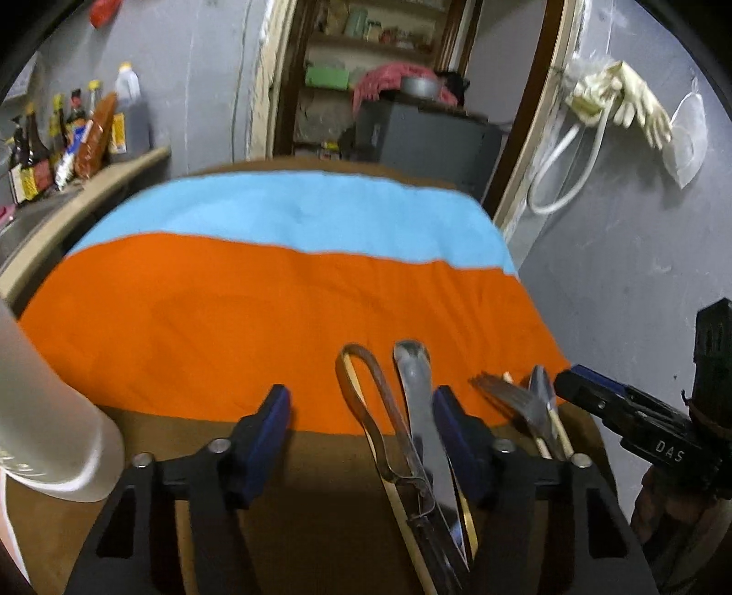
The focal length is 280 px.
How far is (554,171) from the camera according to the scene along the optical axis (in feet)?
1.90

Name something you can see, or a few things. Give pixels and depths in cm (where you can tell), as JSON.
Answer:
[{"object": "steel knife", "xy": [414, 385], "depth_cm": 15.6}, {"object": "white utensil holder", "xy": [46, 412]}, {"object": "grey cabinet", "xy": [426, 137], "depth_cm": 84.8}, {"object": "striped cloth", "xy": [256, 293], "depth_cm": 18.4}]

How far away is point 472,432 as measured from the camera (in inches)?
3.32

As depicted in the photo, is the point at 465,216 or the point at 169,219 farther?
the point at 465,216

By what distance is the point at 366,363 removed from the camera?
0.17 metres

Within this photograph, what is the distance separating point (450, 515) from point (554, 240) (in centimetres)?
84.5

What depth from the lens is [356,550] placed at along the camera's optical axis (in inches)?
3.63

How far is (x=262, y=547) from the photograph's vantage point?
8.5 centimetres

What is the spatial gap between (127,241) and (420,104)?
3.551 feet

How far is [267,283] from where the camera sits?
0.19 m

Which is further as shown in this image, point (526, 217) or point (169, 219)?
point (526, 217)

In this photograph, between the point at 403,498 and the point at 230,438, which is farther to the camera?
the point at 403,498

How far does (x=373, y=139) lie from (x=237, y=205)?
92.0 cm

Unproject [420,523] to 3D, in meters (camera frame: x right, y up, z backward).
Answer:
(0.027, -0.094, -0.103)

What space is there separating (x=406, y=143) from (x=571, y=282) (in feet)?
2.34

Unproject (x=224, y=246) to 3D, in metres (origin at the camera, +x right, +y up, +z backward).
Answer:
(-0.111, 0.059, -0.205)

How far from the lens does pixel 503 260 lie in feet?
0.94

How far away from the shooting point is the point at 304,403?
0.14m
